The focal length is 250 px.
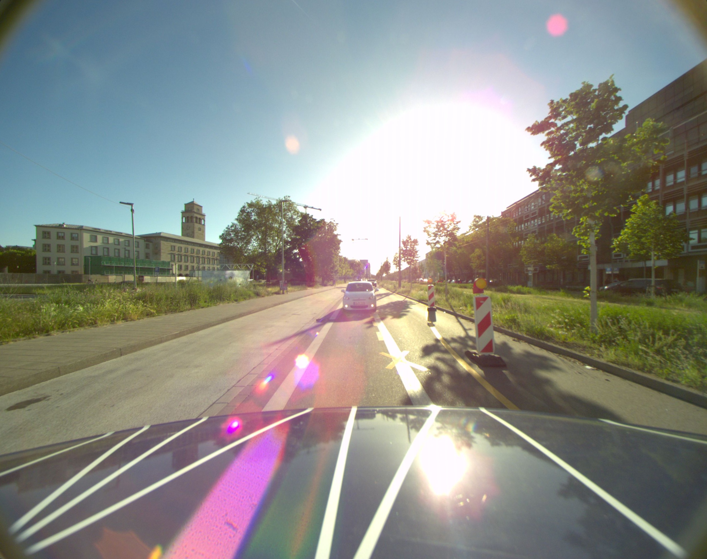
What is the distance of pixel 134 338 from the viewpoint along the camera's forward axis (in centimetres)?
629

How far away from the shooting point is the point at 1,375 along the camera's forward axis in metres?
3.86

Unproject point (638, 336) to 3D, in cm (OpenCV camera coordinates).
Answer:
(612, 117, 536)

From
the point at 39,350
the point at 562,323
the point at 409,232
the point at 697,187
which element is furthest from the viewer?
the point at 697,187

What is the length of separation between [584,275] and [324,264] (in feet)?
150

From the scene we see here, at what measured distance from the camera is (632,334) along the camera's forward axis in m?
5.12

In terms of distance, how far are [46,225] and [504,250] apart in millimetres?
137087

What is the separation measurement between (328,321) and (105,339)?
21.3 ft

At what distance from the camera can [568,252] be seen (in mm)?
36194

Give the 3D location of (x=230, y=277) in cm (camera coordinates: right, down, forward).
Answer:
(-1179, -44, 2350)

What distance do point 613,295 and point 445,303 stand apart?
451 inches

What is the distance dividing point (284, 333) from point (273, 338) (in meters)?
0.62

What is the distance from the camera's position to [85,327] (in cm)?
669

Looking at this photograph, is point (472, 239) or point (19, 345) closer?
point (19, 345)

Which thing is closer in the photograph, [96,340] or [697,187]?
[96,340]

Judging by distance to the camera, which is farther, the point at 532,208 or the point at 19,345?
the point at 532,208

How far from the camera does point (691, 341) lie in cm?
476

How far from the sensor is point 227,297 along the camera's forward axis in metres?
14.6

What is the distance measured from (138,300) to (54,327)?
3257 mm

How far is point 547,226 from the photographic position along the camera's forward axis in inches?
1941

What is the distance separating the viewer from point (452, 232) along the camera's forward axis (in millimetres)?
14407

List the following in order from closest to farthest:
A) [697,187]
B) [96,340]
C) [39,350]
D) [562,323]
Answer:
[39,350] → [96,340] → [562,323] → [697,187]

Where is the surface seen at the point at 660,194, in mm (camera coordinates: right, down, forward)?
(38829, -11142, 31539)
